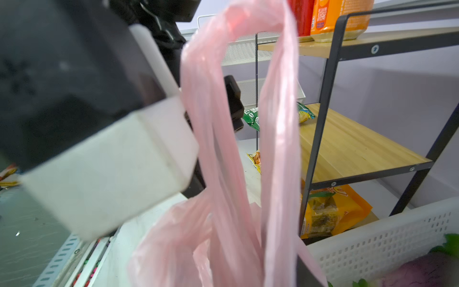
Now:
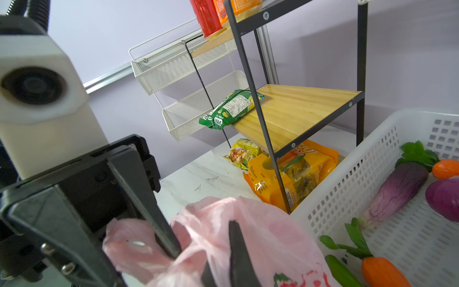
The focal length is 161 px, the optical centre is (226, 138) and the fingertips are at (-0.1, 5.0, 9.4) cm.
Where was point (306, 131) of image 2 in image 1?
[352, 176]
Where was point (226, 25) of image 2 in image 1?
[317, 38]
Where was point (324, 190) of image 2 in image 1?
[346, 241]
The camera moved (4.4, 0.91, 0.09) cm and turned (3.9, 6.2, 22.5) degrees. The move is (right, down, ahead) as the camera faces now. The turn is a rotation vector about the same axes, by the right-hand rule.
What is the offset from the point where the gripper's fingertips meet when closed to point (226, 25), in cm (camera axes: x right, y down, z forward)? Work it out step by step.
Match in image 1: (317, 38)
Lens distortion: small, but non-square pixels can throw off triangulation
Depth by eye ~ 24.1 cm
Right of the camera ~ 0.1 cm
Down from the camera ~ -15.8 cm
Offset = (right, down, depth) - fingertips = (0.1, -15.8, 24.1) - (-0.1, 5.0, 9.4) = (0.2, -20.8, 14.7) cm
Would the fingertips close on that exact spot? no
